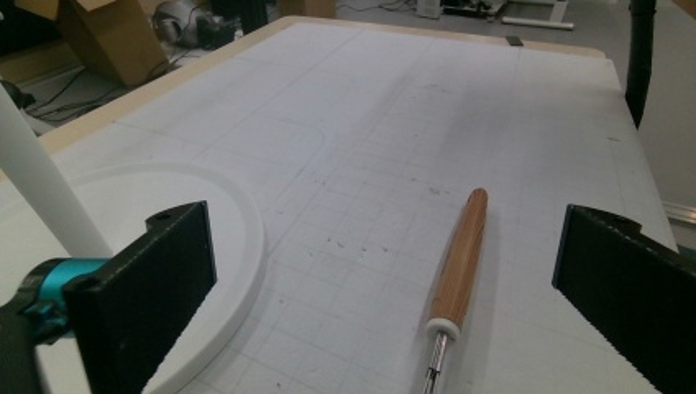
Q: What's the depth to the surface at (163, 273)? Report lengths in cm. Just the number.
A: 7.1
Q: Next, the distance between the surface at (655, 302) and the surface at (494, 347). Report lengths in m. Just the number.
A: 0.137
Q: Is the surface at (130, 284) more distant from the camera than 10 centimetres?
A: no
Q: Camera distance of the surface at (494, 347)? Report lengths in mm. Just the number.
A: 185
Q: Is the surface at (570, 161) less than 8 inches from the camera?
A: no
